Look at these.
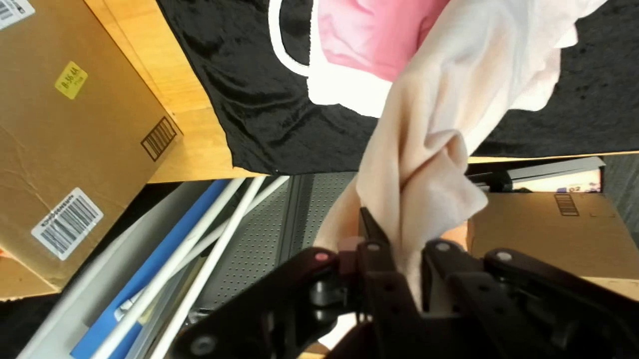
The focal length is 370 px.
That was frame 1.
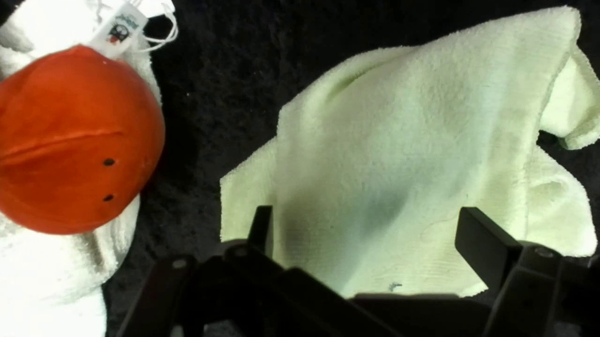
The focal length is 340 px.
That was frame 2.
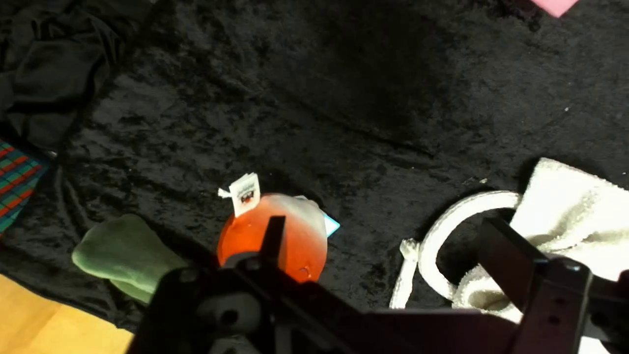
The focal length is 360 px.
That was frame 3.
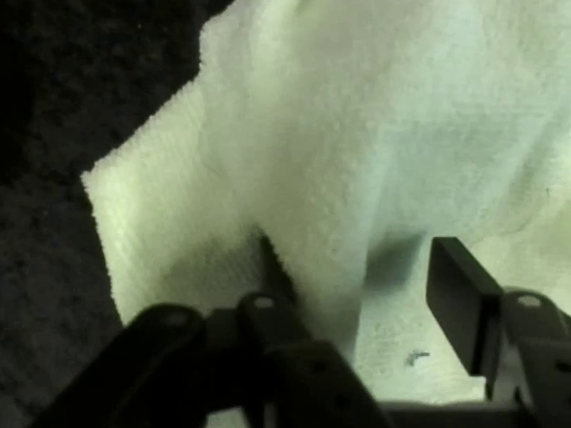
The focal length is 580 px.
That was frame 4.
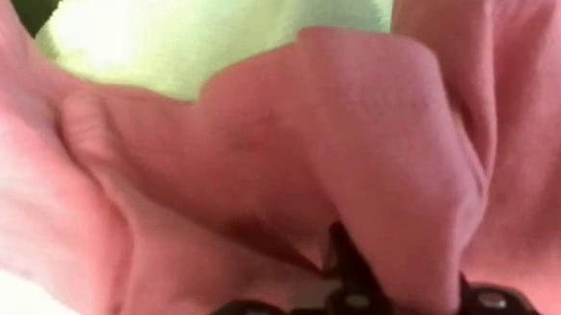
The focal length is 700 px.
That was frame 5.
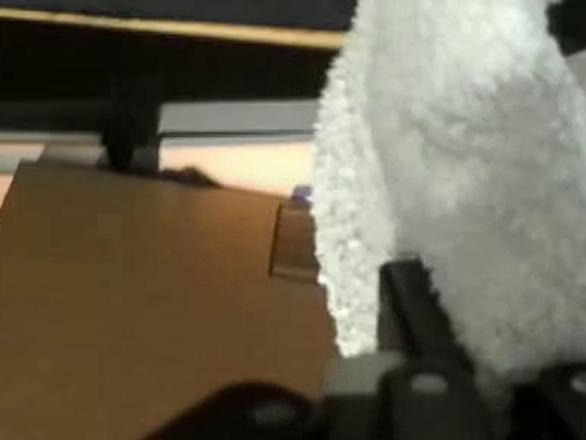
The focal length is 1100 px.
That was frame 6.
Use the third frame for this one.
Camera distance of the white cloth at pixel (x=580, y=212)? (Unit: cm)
About 25.4cm.
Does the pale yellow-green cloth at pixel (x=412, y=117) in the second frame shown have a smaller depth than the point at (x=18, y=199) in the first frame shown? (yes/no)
Yes.
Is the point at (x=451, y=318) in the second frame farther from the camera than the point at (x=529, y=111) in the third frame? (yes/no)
No.
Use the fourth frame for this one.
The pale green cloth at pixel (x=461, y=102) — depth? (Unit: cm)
About 15.0cm.
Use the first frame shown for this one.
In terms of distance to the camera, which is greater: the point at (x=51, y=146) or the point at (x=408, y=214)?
The point at (x=51, y=146).
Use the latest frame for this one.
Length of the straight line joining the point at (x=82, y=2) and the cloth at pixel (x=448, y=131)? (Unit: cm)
About 22.4cm.
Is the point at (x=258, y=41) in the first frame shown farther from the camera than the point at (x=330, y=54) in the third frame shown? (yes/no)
Yes.
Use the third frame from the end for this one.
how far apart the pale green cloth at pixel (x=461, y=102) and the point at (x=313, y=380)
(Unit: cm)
About 8.9cm.
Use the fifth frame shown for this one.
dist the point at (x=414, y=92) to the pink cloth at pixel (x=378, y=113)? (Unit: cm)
About 0.9cm.
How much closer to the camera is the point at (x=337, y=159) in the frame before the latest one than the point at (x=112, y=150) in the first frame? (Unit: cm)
36.5cm.
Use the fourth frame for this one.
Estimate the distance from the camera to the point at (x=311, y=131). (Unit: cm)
About 14.6cm.
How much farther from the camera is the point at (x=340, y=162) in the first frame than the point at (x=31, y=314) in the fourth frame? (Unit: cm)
40.9cm.
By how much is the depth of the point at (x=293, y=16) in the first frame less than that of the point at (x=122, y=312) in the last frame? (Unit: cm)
32.5cm.
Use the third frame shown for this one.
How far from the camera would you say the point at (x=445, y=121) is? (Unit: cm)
About 25.1cm.
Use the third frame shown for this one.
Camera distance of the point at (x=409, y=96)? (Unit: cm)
About 24.2cm.
